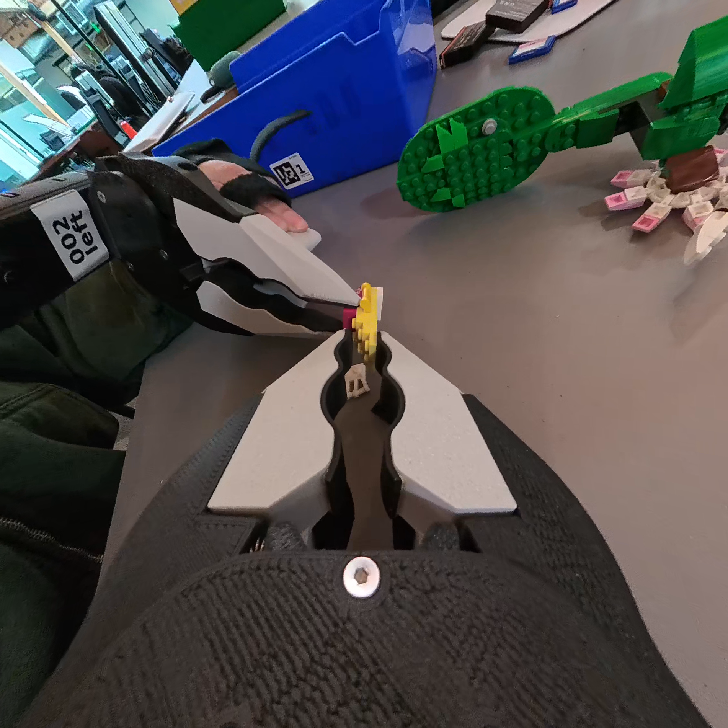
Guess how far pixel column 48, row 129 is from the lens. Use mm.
I'd say 4006 mm.

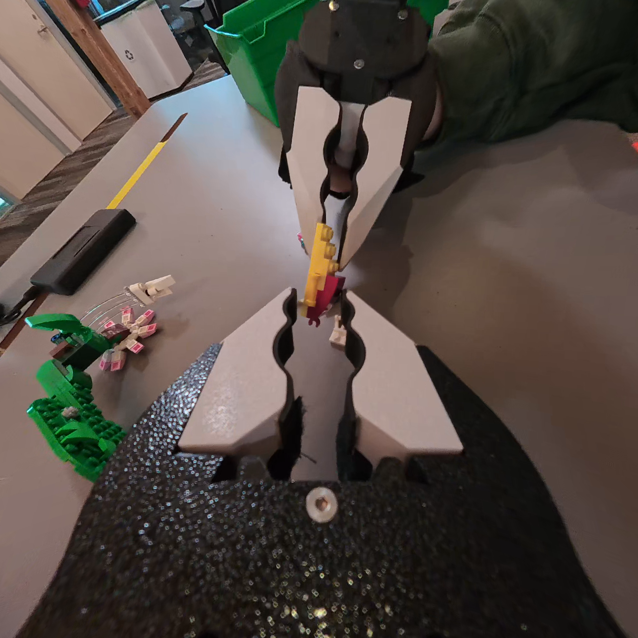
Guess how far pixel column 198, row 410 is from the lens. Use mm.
I'd say 71 mm.

